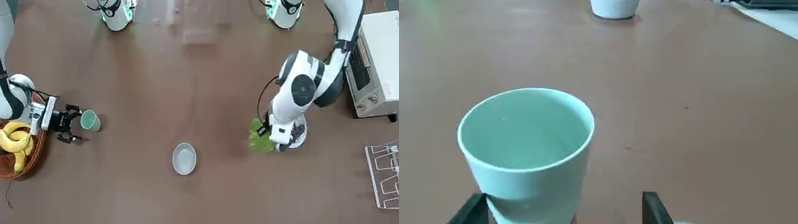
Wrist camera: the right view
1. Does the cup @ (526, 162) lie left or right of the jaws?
left
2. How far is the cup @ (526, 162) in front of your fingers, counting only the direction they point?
0.044 m
